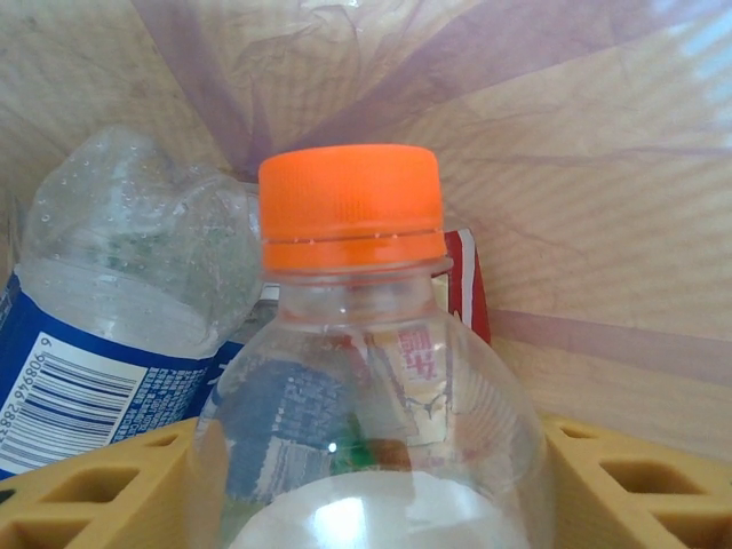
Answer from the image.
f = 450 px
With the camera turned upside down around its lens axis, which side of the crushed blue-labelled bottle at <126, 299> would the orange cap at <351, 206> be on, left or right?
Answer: Left
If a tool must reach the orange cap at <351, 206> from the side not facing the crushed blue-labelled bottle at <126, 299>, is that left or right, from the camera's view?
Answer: Right
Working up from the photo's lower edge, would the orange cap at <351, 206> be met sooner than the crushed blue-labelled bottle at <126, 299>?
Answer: No
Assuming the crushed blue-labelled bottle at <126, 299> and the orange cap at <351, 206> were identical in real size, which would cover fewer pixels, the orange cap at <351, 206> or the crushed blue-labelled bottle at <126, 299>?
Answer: The crushed blue-labelled bottle
